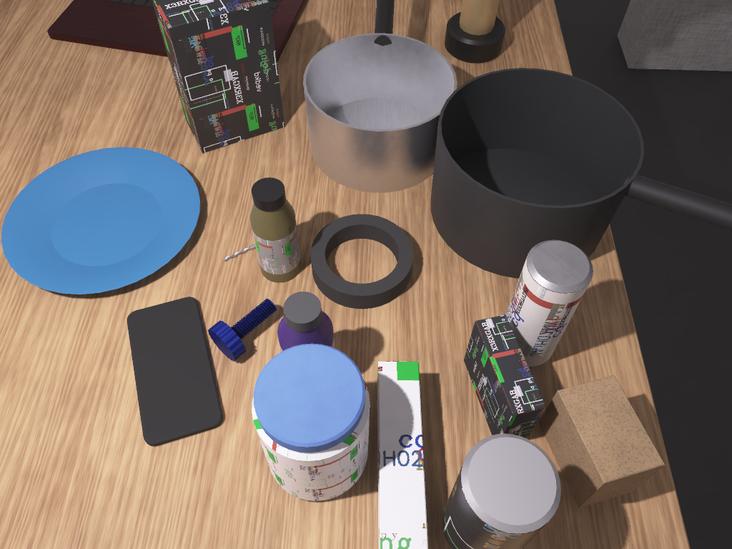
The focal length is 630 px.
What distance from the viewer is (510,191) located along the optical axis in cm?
72.7

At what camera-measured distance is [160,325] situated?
0.61m

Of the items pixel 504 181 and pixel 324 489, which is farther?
pixel 504 181

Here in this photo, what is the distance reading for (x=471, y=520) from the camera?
42.3 cm

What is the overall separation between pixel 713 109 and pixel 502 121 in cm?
171.4

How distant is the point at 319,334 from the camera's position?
51.1cm

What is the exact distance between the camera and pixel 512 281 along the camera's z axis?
2.160ft

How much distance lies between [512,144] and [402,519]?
1.540 ft

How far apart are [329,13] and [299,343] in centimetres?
61.1

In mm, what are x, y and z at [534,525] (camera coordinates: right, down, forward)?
(107, 160, 402)

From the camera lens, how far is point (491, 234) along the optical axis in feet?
2.02

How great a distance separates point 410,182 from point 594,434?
35.2 centimetres

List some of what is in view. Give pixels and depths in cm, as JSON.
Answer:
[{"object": "phone", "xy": [173, 372], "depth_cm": 58.5}, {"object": "box", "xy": [223, 67], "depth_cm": 68.6}]

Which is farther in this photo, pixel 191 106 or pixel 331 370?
pixel 191 106

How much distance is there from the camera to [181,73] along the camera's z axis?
66.9 centimetres

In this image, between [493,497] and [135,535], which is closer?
[493,497]

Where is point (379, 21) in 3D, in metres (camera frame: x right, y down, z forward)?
(0.017, -0.304, 0.758)

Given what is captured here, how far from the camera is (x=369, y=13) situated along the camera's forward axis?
0.94m
